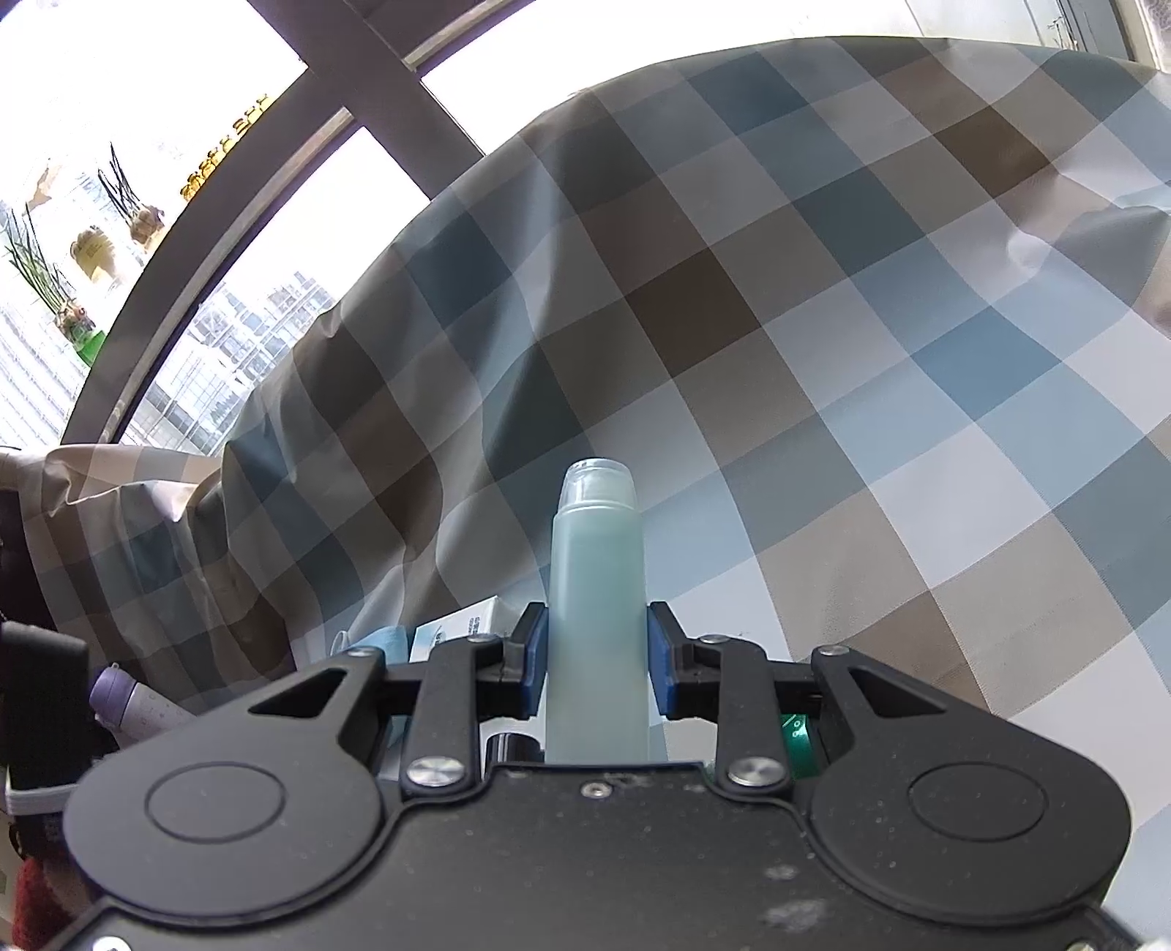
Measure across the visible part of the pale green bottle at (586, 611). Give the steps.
True span ≈ 2.5 cm
Edge pixels: (549, 612), (645, 611)
Span in the image = √((645 − 549)² + (612 − 611)²) = 96 px
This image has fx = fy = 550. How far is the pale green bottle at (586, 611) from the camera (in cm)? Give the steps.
Distance from the camera = focal length × true span ÷ span in the image = 550 × 2.5 ÷ 96 = 14.3 cm
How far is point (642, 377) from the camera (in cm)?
32.1
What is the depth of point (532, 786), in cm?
6.0
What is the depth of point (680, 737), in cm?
20.8
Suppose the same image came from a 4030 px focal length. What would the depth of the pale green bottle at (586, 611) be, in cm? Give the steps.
Distance from the camera = focal length × true span ÷ span in the image = 4030 × 2.5 ÷ 96 = 104.9 cm
